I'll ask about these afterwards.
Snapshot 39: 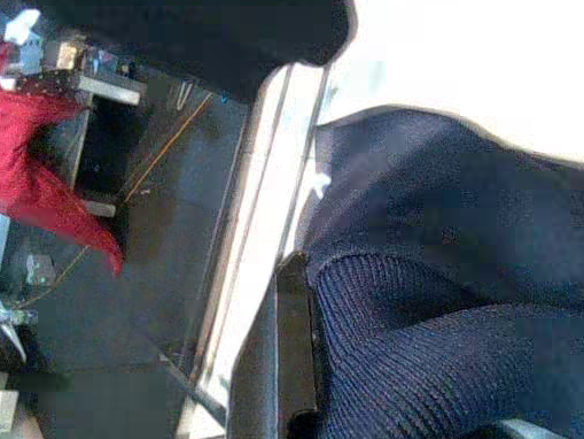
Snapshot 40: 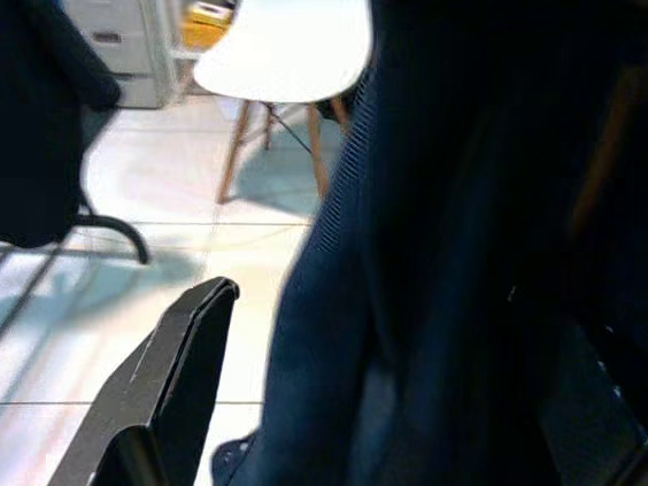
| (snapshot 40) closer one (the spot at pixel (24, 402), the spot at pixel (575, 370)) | spot at pixel (575, 370) |
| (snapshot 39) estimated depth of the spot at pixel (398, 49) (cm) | 90.8 |
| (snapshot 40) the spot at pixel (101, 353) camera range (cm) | 96.1 |
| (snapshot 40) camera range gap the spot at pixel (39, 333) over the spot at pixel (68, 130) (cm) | 16.8 |
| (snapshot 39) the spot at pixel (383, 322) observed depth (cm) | 7.2 |
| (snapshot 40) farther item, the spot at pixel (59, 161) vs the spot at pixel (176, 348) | spot at pixel (59, 161) |
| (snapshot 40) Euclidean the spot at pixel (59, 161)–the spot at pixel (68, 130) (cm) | 5.7 |
